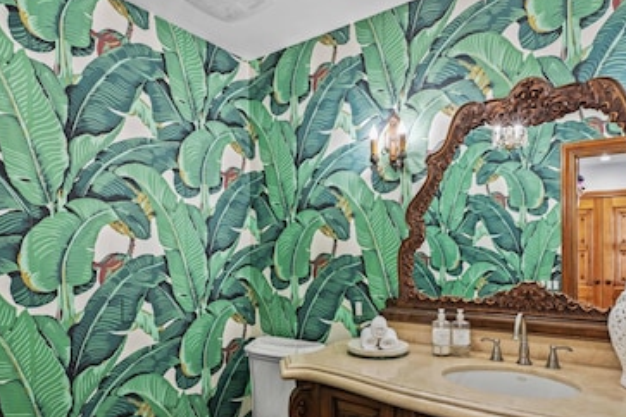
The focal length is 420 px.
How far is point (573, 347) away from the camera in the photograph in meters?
1.46

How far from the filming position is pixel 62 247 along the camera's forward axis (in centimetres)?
185

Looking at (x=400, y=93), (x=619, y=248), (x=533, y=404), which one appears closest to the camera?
(x=533, y=404)

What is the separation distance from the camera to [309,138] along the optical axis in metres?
2.44

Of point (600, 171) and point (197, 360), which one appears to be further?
point (197, 360)

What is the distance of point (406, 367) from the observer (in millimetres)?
1495

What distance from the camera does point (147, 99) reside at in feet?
7.22

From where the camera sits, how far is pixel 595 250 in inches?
58.6

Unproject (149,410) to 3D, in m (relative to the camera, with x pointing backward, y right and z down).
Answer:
(-2.01, -0.79, 1.00)

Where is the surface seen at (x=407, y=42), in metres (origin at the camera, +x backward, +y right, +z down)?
(-2.11, 0.48, -0.79)

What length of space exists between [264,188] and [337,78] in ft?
2.53

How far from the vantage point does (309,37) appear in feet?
8.13

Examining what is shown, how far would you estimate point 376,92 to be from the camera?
2.20 m

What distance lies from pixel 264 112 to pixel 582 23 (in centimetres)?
170

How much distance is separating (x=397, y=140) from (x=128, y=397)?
1.77m

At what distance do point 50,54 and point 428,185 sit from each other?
1705 mm

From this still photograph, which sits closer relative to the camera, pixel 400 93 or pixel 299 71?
pixel 400 93

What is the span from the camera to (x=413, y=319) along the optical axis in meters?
1.90

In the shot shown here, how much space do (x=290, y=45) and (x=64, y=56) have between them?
116 centimetres

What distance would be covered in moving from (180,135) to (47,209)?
74 centimetres

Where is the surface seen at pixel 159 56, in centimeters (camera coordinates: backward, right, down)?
(-229, -75, -75)

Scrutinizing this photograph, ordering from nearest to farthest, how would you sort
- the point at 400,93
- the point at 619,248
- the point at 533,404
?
the point at 533,404, the point at 619,248, the point at 400,93

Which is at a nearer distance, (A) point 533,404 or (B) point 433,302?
(A) point 533,404
